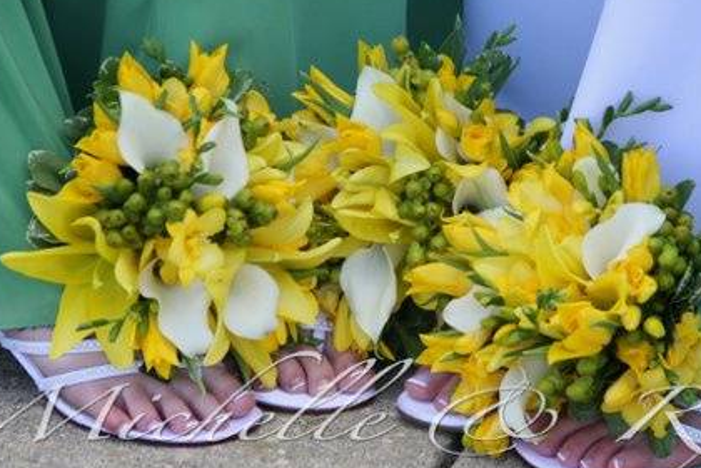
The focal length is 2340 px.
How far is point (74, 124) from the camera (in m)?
1.92
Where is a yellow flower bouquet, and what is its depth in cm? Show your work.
Location: (573, 291)
Opposite edges: (483, 452), (666, 107)
Size in pixels = sqrt((666 - 483)^2 + (452 - 107)^2) = 391 px
Real size: about 30.4 cm
Depth = focal length * real size / size in pixels = 2340 * 30.4 / 391 = 181.9 cm
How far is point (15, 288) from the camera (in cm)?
190.3
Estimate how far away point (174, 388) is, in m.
1.91
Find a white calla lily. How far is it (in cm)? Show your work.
Location: (369, 288)
Opposite edges: (366, 248), (374, 340)
Size in pixels = sqrt((374 - 366)^2 + (340 - 248)^2) = 92 px
Real size: about 7.6 cm
Depth = focal length * real size / size in pixels = 2340 * 7.6 / 92 = 193.3 cm
